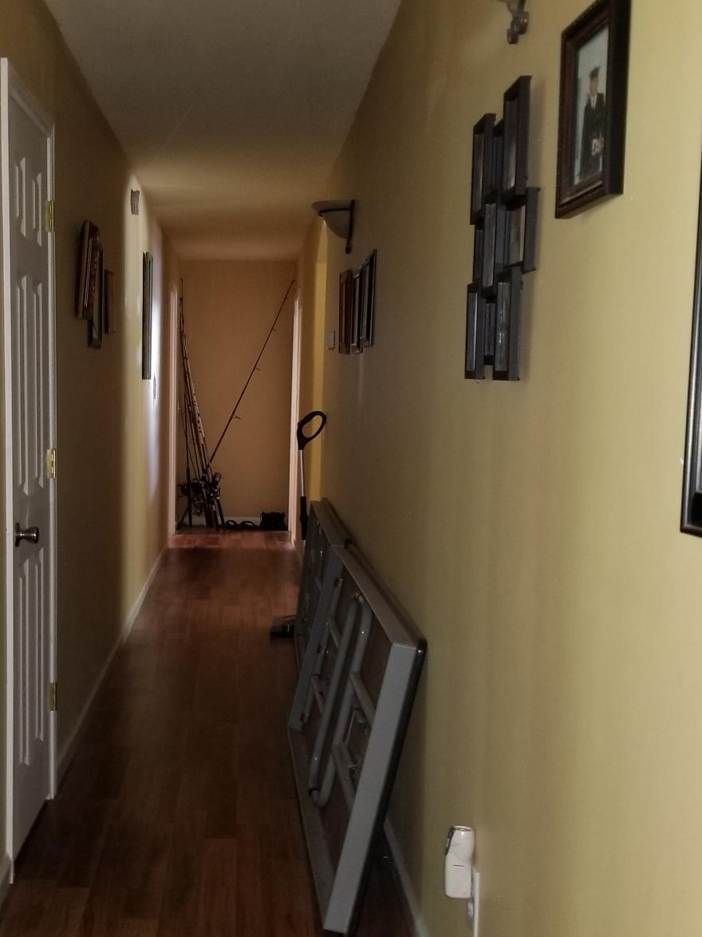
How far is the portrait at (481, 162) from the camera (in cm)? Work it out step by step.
Endpoints: (483, 115), (482, 219)
Physical size ≈ 19.1 cm
Size in pixels = √((483 - 482)² + (219 - 115)²) = 104 px
Focal length ≈ 1200 px
Distance from the camera = focal length × physical size / size in pixels = 1200 × 19.1 / 104 = 220.4 cm
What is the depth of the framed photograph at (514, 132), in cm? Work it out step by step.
Endpoints: (517, 79), (513, 199)
Physical size ≈ 19.6 cm
Size in pixels = √((517 - 513)² + (199 - 79)²) = 120 px
Distance from the camera = focal length × physical size / size in pixels = 1200 × 19.6 / 120 = 196.0 cm
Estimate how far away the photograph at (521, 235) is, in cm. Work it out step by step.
Endpoints: (527, 186), (524, 274)
Physical size ≈ 13.9 cm
Size in pixels = √((527 - 524)² + (274 - 186)²) = 88 px
Distance from the camera = focal length × physical size / size in pixels = 1200 × 13.9 / 88 = 189.5 cm
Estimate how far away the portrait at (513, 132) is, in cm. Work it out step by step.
Endpoints: (517, 79), (513, 201)
Physical size ≈ 20.0 cm
Size in pixels = √((517 - 513)² + (201 - 79)²) = 122 px
Distance from the camera = focal length × physical size / size in pixels = 1200 × 20.0 / 122 = 196.7 cm
